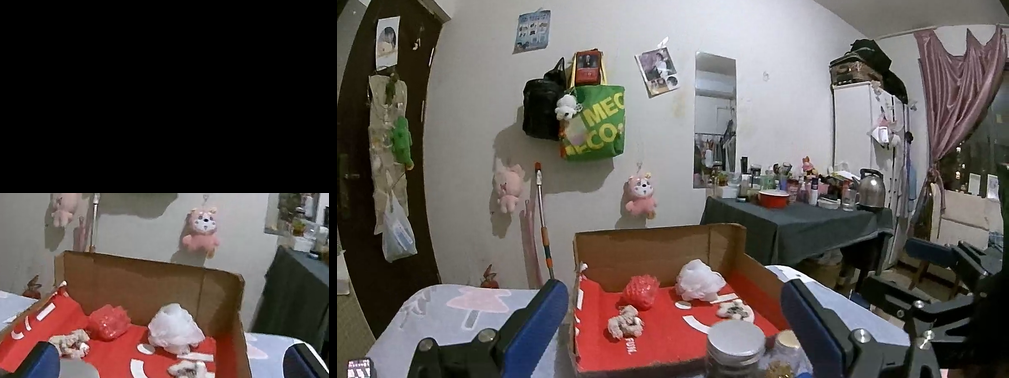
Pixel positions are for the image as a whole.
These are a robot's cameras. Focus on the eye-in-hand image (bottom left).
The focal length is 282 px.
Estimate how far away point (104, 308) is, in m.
0.503
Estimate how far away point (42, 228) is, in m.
1.553
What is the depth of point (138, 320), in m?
0.562
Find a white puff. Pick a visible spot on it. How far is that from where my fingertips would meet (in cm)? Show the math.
Where the fingertips would meet: at (172, 343), depth ~ 12.9 cm
White puff: at (176, 329), depth ~ 46.8 cm
Ahead = object depth - fingertip depth = 46.8 - 12.9 = 33.9 cm
Right of the fingertips ~ 0.9 cm
Down from the fingertips ~ 7.1 cm
Distance = sqrt(ahead**2 + right**2 + down**2) = sqrt(33.9**2 + 0.9**2 + 7.1**2) = 34.6 cm
